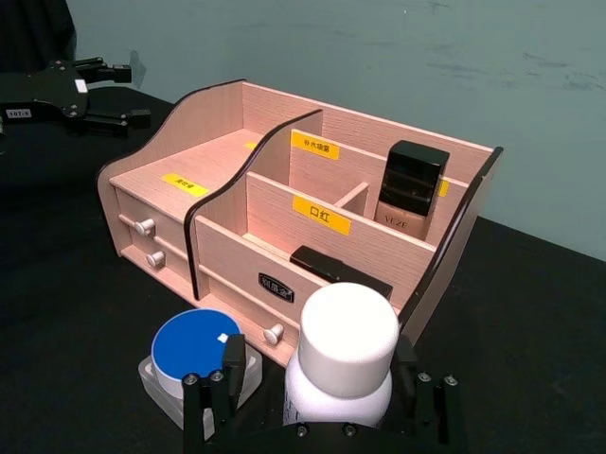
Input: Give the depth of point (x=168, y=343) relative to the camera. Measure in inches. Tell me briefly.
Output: From where the picture was taken, point (x=168, y=343) is about 8.8 inches away.
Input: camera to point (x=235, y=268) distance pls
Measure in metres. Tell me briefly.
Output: Point (x=235, y=268) sits 0.270 metres from the camera.
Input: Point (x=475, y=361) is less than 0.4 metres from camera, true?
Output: yes
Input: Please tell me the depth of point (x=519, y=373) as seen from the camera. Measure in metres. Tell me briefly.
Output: Point (x=519, y=373) lies at roughly 0.285 metres from the camera.
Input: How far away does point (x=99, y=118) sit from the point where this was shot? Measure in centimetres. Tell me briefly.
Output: The z-distance from the camera to point (x=99, y=118) is 34.9 centimetres.
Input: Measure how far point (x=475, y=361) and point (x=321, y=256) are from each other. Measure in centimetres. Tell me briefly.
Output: Between point (x=475, y=361) and point (x=321, y=256), the distance is 14.9 centimetres.
